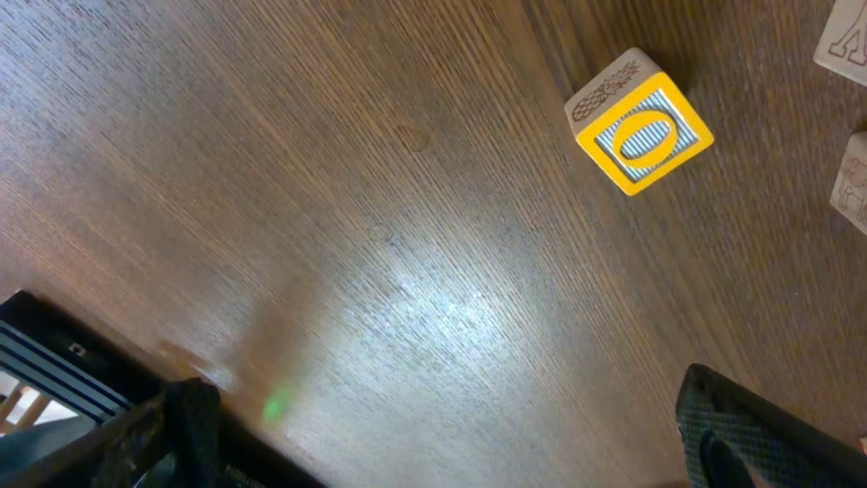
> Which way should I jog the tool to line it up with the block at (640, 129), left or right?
Right
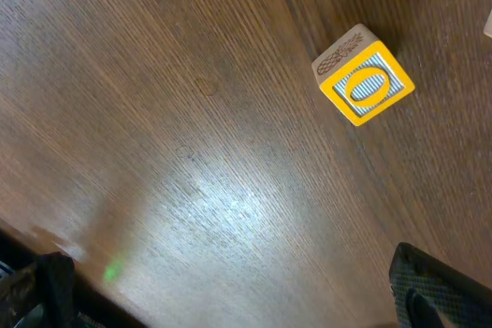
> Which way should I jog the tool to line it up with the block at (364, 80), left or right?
Right
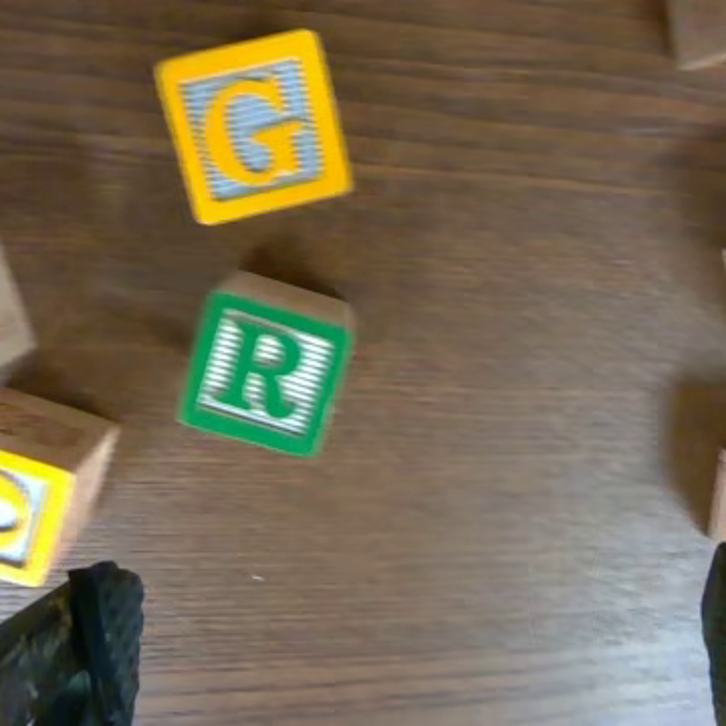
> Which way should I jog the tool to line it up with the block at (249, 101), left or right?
Left
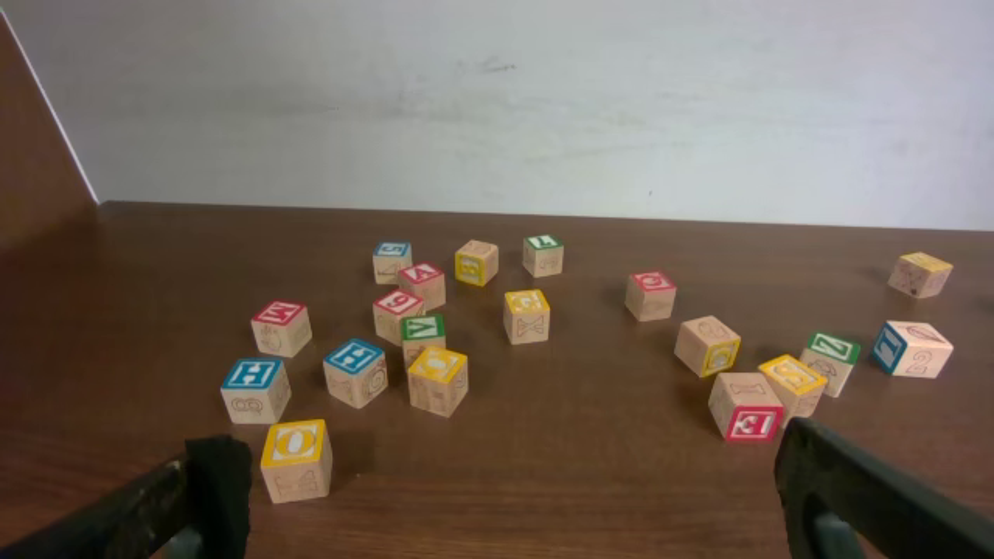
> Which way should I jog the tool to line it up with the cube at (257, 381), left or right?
Left
